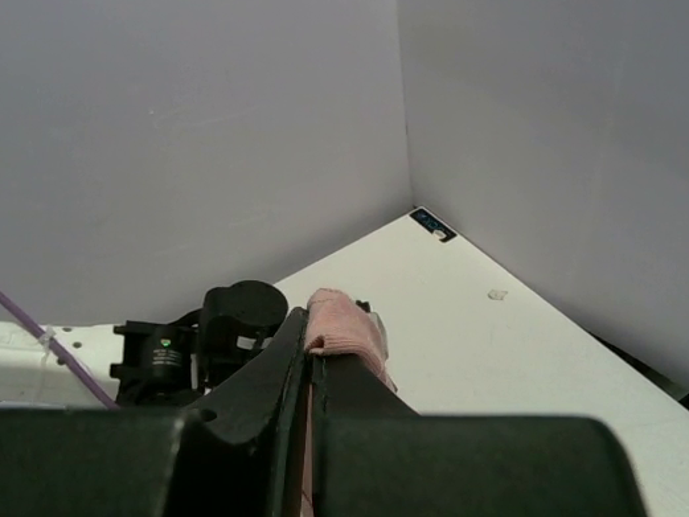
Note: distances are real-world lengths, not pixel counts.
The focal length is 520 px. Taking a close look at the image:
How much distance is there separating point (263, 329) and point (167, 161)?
0.439m

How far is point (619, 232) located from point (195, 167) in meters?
0.614

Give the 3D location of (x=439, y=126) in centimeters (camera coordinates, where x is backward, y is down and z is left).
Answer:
(-89.1, -22.7, -16.3)

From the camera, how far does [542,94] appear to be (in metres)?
0.678

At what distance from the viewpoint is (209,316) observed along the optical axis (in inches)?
16.95

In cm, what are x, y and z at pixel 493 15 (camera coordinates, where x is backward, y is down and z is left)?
(-68.1, -32.0, -19.7)

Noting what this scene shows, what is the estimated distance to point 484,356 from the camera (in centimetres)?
78.2

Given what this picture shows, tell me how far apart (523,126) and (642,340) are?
0.349 meters

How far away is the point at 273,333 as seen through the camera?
43.9 cm

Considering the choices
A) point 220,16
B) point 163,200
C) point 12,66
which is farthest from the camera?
point 163,200

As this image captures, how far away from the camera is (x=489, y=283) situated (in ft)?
2.900

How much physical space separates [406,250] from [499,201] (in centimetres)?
19.8

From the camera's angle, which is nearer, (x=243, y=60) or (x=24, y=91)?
(x=24, y=91)

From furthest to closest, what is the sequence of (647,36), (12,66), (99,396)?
(12,66) > (647,36) > (99,396)

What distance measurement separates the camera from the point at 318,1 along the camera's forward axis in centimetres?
75.7

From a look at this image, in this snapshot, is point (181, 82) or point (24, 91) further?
point (181, 82)

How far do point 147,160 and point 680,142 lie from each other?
2.231ft

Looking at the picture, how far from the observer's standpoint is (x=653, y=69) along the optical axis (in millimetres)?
542

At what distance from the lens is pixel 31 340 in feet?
1.350

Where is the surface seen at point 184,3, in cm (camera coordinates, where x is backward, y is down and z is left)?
(-66.6, -33.1, 20.8)

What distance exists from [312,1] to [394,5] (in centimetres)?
14.8

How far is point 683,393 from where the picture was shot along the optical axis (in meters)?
0.708

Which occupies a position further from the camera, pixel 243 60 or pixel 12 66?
pixel 243 60
